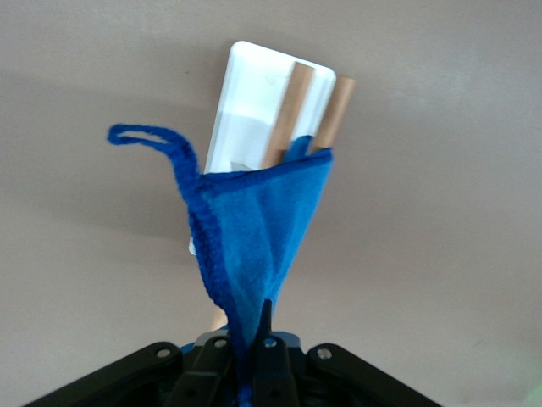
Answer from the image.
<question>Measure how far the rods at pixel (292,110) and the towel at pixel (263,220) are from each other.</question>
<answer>Roughly 15.4 centimetres in a straight line.</answer>
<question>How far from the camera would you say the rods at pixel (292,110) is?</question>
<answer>29.5 centimetres.</answer>
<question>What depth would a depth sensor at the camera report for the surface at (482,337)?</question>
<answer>The camera is 59.9 centimetres from the surface at (482,337).</answer>
